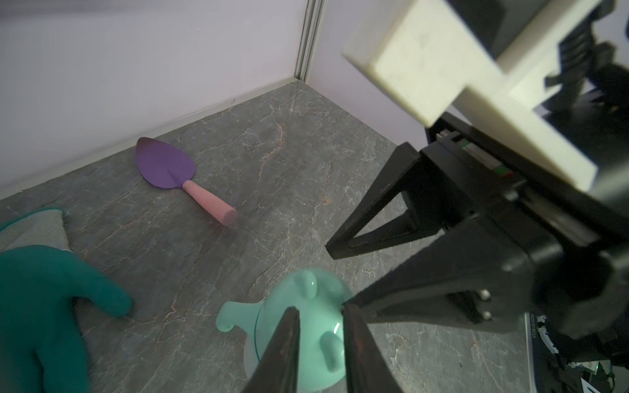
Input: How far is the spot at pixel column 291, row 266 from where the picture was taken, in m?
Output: 0.328
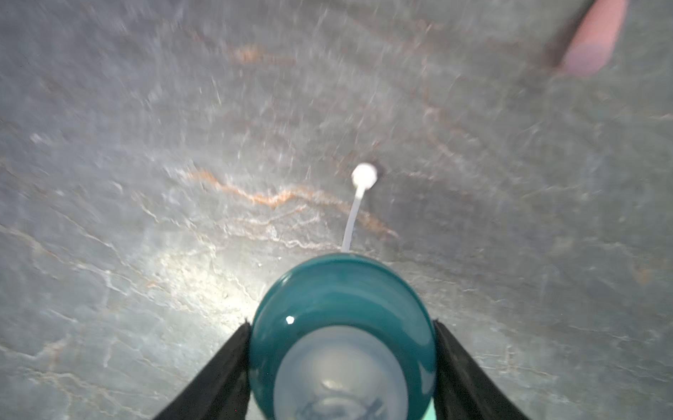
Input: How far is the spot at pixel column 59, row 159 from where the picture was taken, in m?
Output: 0.185
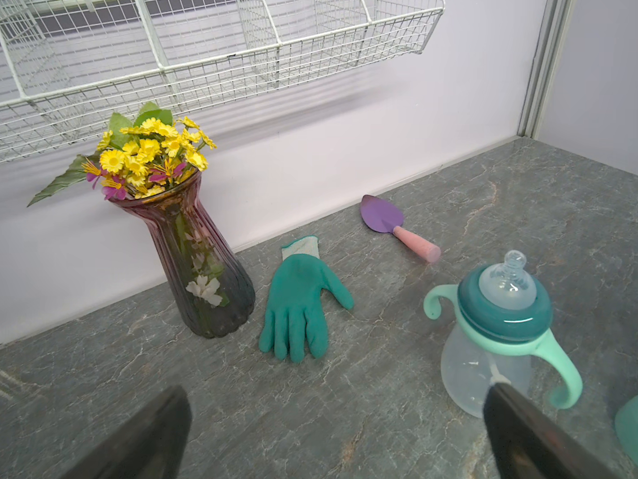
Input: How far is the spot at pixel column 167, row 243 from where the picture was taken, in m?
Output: 0.351
